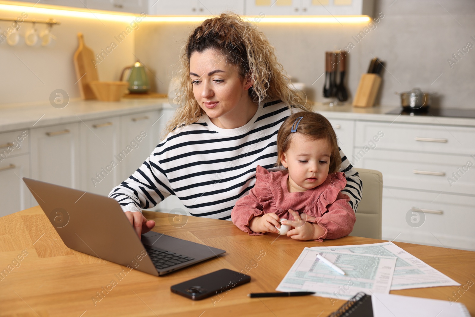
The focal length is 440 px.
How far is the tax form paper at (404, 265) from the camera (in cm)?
90.5
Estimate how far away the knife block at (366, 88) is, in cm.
315.0
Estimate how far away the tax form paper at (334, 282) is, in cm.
87.1
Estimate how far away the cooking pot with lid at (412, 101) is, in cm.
291.6
